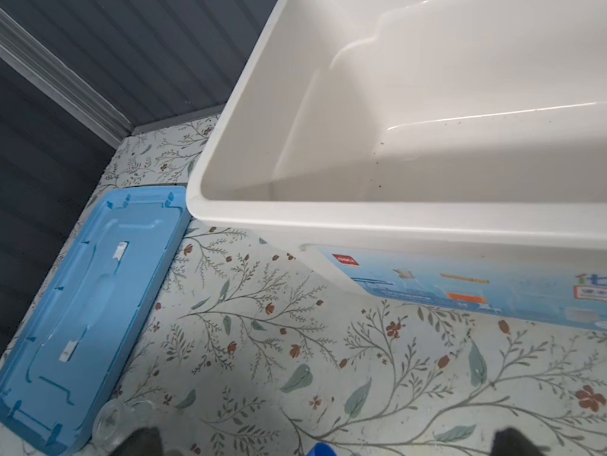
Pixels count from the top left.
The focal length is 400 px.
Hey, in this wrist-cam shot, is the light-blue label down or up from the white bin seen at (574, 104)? down
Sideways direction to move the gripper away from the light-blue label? left
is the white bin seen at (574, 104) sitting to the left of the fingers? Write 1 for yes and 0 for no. 0
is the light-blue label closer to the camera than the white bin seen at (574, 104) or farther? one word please closer
